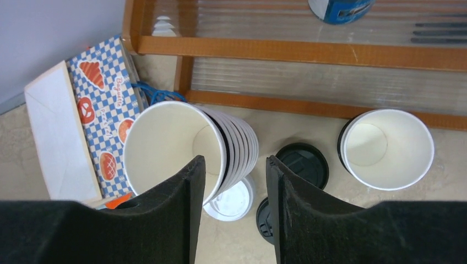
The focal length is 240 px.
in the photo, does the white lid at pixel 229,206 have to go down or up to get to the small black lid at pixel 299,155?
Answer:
Up
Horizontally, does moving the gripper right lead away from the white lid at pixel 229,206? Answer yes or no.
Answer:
Yes
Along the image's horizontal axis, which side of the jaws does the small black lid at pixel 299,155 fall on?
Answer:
Right
